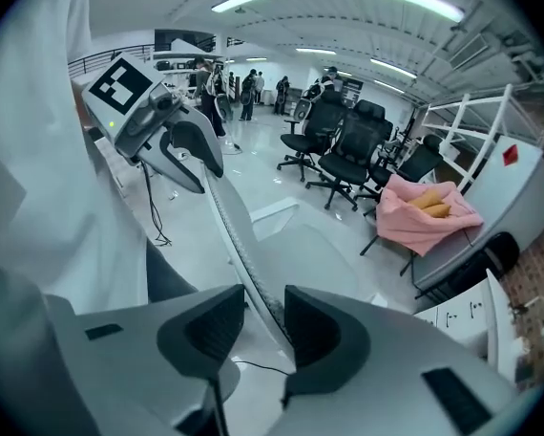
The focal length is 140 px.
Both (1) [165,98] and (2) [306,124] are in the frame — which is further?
(2) [306,124]

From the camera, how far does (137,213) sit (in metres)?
1.120

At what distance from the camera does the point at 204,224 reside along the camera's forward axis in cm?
119.4

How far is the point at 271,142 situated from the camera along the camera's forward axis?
2.647 m

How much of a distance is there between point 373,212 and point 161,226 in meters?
2.361

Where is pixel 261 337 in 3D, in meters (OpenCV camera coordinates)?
(-0.059, 0.731, 0.743)

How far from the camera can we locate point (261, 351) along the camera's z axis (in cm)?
68.8

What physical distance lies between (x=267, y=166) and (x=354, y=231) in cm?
139.7

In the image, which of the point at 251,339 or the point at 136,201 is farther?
the point at 136,201

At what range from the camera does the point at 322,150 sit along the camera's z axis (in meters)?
1.648

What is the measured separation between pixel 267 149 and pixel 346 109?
1423mm

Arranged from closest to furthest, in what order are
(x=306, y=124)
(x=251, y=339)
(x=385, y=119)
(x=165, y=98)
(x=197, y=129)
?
(x=165, y=98)
(x=197, y=129)
(x=251, y=339)
(x=385, y=119)
(x=306, y=124)

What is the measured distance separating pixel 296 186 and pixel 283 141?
1.969 feet

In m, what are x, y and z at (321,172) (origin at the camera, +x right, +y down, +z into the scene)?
(0.728, -0.665, 2.032)

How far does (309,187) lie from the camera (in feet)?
5.831

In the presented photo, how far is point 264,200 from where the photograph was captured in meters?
1.504

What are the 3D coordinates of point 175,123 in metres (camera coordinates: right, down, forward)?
(-0.125, -0.123, 0.145)

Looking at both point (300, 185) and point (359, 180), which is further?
point (300, 185)

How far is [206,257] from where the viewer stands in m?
1.002

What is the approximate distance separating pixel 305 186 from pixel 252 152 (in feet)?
3.700

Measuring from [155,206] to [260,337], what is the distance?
4.882ft

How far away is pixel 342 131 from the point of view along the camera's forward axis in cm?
145.2

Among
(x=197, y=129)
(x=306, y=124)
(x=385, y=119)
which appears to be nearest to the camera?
(x=197, y=129)
